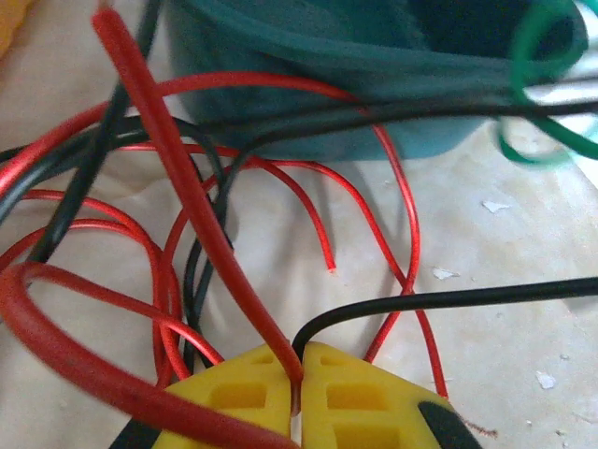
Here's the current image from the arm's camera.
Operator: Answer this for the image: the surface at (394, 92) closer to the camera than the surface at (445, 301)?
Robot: No.
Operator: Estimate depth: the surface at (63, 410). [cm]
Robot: 9.9
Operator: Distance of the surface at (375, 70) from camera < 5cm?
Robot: No.
